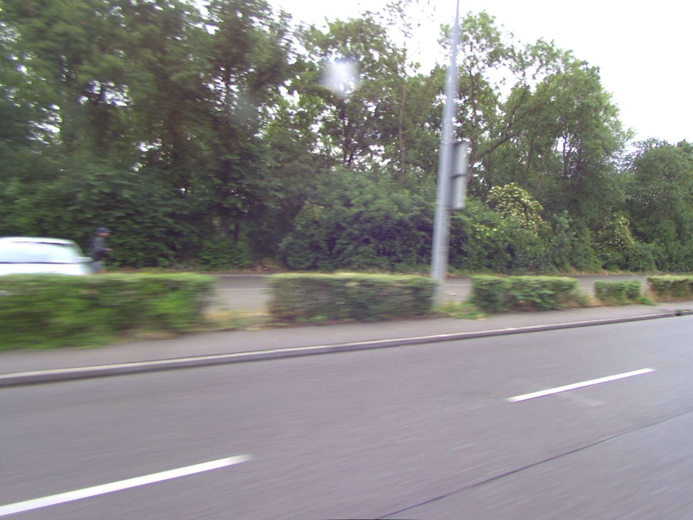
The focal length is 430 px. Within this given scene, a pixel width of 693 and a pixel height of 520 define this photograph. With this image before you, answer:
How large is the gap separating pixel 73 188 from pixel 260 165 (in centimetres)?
1014

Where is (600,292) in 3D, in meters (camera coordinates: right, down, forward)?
(8.44, 1.04, 13.67)

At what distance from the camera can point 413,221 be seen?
25.2 meters

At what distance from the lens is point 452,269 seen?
89.0ft

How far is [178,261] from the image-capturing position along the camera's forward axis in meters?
24.3

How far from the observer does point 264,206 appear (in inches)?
1006

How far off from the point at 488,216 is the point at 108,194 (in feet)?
73.4

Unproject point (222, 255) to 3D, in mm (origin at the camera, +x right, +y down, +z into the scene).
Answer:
(-7131, -229, 25147)

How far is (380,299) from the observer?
944 centimetres

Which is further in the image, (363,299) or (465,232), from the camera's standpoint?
(465,232)

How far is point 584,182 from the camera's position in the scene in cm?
3911

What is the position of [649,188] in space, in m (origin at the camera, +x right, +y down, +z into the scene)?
(33.72, -7.60, 45.42)

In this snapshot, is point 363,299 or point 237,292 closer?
point 363,299

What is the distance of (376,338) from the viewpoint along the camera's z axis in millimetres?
7455

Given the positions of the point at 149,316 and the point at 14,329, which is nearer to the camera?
the point at 14,329

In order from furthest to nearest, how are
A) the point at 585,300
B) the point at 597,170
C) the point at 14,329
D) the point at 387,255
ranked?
1. the point at 597,170
2. the point at 387,255
3. the point at 585,300
4. the point at 14,329

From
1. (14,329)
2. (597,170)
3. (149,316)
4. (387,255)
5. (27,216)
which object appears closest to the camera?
(14,329)

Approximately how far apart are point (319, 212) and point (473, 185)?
29.5m

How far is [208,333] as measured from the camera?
24.6 feet

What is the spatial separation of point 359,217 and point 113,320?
57.6 feet

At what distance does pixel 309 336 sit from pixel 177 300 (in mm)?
2299

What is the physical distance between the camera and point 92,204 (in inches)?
832

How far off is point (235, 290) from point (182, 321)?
581cm
